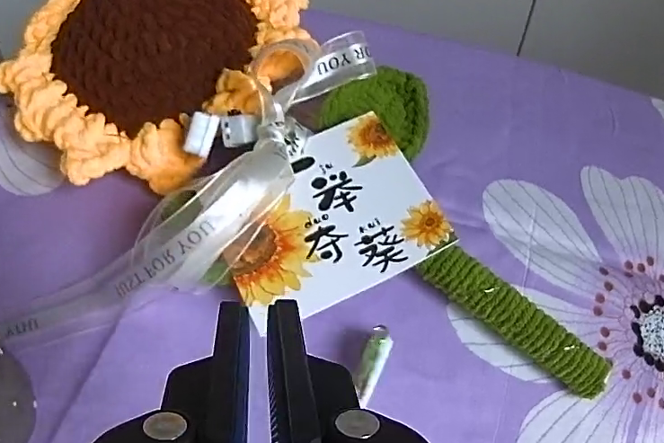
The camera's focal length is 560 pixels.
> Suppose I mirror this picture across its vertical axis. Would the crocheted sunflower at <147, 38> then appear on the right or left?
right
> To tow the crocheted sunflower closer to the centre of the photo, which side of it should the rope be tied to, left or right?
right
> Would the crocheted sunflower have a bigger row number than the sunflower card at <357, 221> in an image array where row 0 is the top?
no
